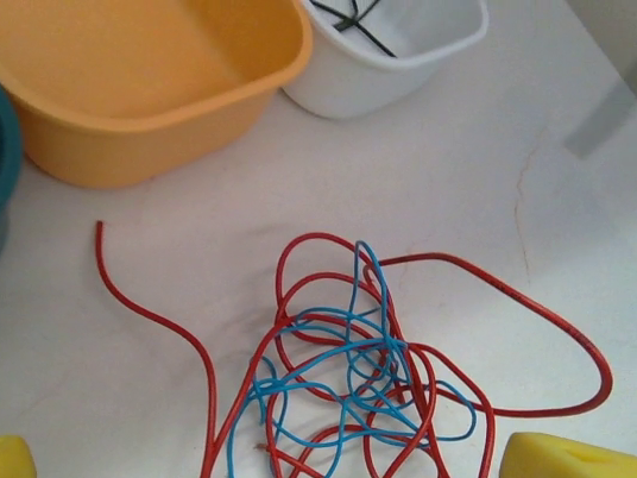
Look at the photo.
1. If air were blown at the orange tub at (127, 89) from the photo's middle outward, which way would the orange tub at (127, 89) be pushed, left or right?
Left.
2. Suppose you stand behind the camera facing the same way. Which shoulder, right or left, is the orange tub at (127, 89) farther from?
Right.
